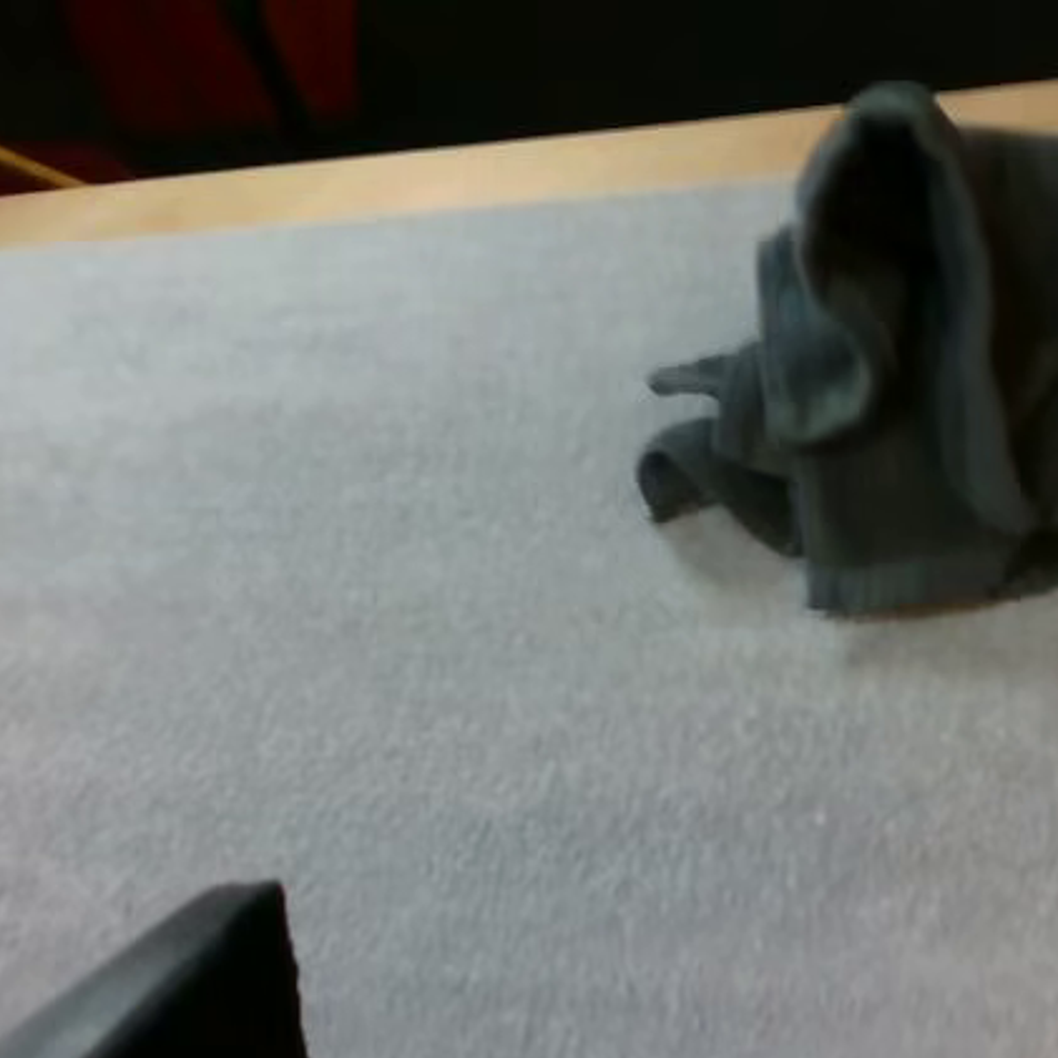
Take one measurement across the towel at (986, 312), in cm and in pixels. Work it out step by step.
Physical span ≈ 16.0 cm
Edges: (943, 605), (1013, 135)
Span in pixels = sqrt((1013 - 943)^2 + (605 - 135)^2) = 475 px
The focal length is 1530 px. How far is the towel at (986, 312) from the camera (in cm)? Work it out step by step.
Depth = focal length * physical span / span in pixels = 1530 * 16.0 / 475 = 51.5 cm
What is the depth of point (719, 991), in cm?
46.0
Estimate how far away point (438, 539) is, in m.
0.62
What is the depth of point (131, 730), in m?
0.61
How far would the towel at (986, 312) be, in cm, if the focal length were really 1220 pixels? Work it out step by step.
Depth = focal length * physical span / span in pixels = 1220 * 16.0 / 475 = 41.1 cm
